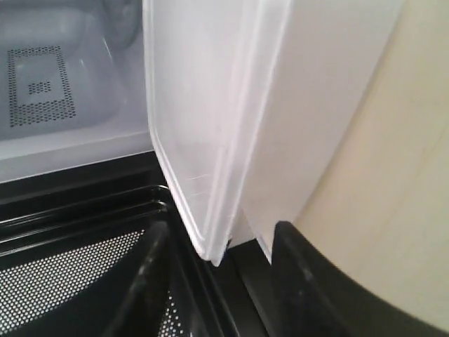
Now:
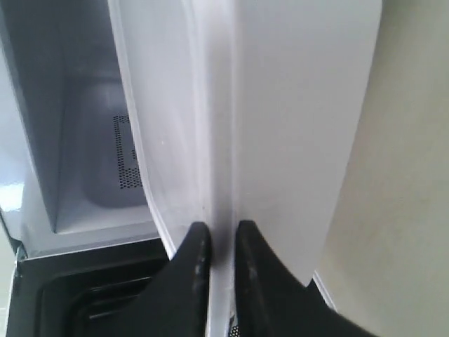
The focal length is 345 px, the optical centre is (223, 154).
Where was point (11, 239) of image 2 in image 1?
out of view
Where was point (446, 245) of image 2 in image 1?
[356, 115]
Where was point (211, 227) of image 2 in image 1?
moved
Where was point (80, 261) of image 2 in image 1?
out of view
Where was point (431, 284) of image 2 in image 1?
[345, 170]
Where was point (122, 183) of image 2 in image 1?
[13, 121]
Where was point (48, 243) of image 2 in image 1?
out of view
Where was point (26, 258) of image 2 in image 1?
out of view
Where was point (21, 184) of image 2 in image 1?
out of view
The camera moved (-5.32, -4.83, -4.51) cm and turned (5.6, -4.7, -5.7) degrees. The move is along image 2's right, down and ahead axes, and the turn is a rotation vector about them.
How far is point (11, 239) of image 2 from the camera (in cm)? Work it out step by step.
Match in image 1: out of view, so can't triangulate
Estimated depth: about 27.8 cm
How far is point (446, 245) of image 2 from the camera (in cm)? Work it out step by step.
Match in image 1: (356, 115)
Lens distortion: small
Without the rotation = (356, 115) rotated by (-5.6, 4.7, 5.7) degrees = (391, 163)
Parallax in y = 163 - 245 = -82 px
Pixels from centre = 163 - 154 = 9 px
Depth = (focal length * move down - pixels from centre * move ahead) / parallax = (345 * (-4.83) - 9 * (-4.51)) / (-82) = (-1666.35 - (-40.59)) / (-82) = -1625.76 / (-82) = 19.8 cm
